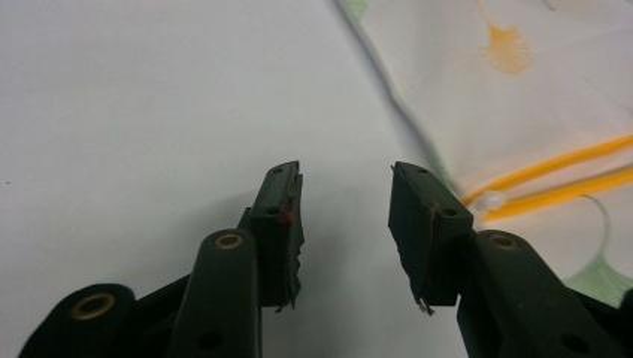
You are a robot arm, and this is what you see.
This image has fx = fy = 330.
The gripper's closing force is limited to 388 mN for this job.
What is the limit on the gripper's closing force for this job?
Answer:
388 mN
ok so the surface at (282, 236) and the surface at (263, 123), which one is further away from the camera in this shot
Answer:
the surface at (263, 123)
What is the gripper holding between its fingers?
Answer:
Nothing
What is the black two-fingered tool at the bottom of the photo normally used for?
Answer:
Gripping and picking up objects
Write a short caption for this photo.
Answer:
Open gripper above a white surface beside patterned material
